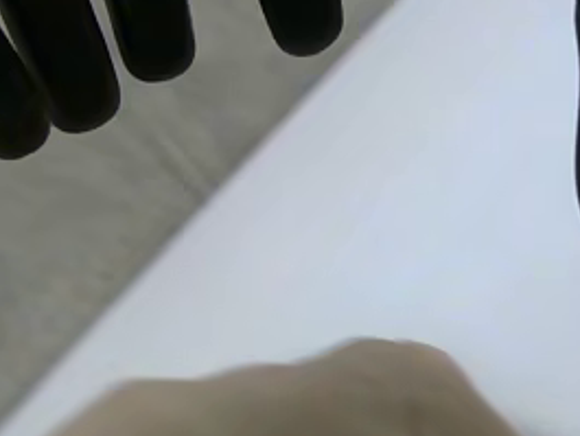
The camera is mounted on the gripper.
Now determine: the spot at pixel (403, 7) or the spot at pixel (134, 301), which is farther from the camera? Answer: the spot at pixel (403, 7)
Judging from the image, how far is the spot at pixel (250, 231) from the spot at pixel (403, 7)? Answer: ~21.4 cm
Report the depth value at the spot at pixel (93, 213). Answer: ~53.5 cm
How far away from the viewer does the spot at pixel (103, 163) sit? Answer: ~53.8 cm
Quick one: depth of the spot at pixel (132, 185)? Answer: ~54.8 cm
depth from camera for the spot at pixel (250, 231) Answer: ~48.5 cm
